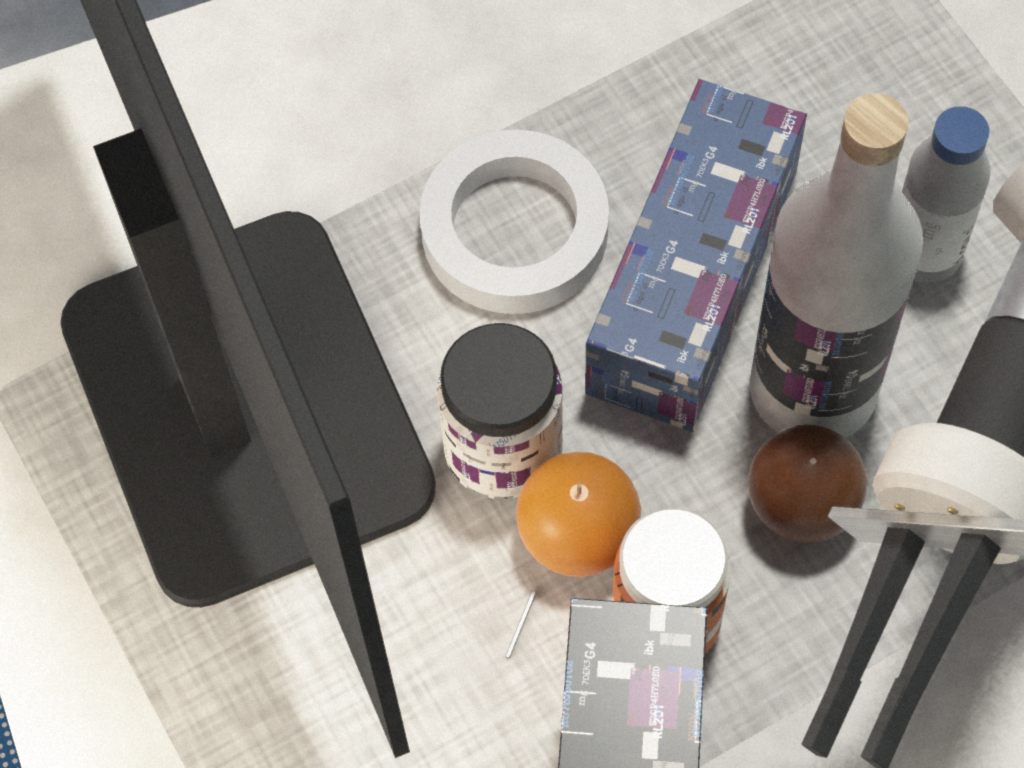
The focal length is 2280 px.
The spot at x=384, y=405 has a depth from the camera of 1.34 metres.
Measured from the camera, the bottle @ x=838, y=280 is 1.15 metres away.
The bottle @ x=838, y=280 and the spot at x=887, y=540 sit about 0.16 metres from each other.
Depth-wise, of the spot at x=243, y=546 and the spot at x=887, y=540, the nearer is the spot at x=887, y=540.
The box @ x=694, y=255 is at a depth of 1.30 metres.
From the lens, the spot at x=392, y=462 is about 1.32 metres away.
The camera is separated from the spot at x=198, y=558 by 1.30 metres.
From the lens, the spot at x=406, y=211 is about 1.40 metres away.
